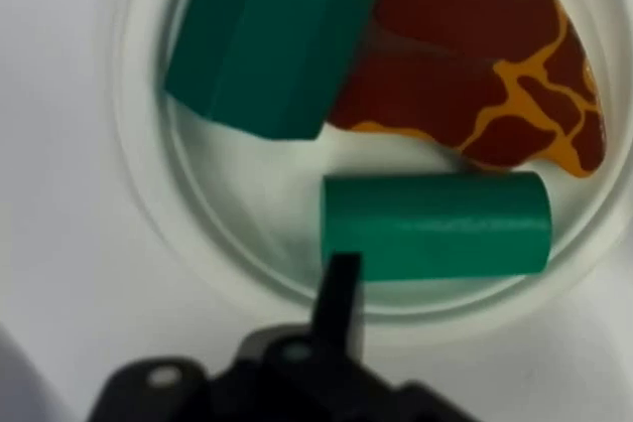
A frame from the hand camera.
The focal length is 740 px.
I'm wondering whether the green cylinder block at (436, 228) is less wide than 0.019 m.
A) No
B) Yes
A)
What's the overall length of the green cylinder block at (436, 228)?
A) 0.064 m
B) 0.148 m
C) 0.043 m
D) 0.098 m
A)
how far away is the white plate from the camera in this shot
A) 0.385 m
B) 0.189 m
B)
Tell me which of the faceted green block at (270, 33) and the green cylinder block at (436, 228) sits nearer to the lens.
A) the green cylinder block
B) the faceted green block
B)
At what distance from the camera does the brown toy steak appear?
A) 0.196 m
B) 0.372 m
A)
